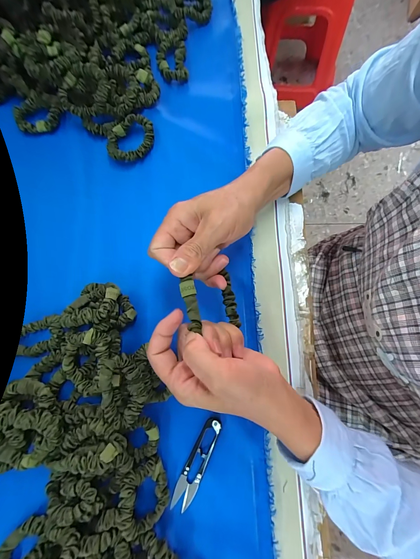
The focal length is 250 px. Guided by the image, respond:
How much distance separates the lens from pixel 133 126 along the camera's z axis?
37.7 cm

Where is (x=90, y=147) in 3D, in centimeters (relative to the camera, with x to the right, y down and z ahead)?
(-17.9, -19.7, 37.9)

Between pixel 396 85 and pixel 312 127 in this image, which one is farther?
pixel 312 127

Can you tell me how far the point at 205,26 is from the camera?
42.8 cm

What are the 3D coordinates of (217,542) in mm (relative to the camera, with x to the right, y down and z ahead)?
(8, 283, 273)

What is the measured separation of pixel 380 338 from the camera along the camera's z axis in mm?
262

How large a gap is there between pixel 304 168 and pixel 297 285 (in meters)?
0.142

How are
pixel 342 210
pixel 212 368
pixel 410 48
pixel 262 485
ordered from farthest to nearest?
1. pixel 342 210
2. pixel 262 485
3. pixel 410 48
4. pixel 212 368

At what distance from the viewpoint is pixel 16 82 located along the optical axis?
389 millimetres

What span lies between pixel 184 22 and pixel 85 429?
0.600 m

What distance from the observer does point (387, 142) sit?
305mm

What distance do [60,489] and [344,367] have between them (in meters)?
0.374

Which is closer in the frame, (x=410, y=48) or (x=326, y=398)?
(x=410, y=48)

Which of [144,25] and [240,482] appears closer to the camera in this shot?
[240,482]

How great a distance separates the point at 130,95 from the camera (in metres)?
0.349

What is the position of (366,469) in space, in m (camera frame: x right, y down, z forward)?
(0.126, 0.153, 0.204)

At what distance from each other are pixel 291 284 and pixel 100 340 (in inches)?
9.34

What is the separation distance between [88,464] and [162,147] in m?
0.394

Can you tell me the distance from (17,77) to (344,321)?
0.606m

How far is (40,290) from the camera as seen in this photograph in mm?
401

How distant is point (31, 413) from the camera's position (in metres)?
0.240

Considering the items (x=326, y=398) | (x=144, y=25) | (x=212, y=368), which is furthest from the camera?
(x=144, y=25)

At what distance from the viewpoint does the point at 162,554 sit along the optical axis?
0.250m
